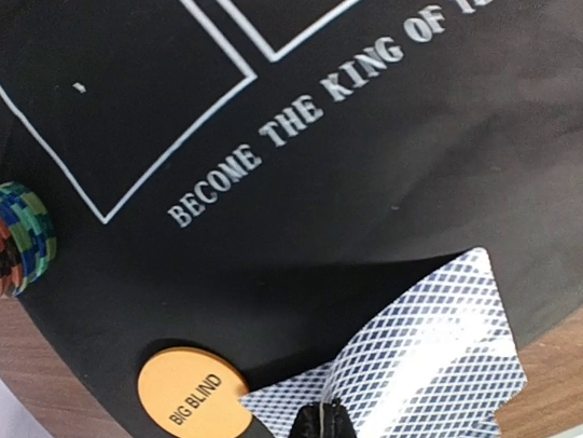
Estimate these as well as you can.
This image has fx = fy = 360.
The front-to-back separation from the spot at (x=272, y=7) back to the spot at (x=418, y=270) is 23 mm.
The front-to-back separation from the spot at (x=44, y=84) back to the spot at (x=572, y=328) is 25 mm.
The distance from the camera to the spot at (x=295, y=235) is 109 mm.
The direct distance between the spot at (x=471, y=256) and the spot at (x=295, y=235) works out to 55 mm.
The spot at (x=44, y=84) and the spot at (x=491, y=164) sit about 144 mm from each other.
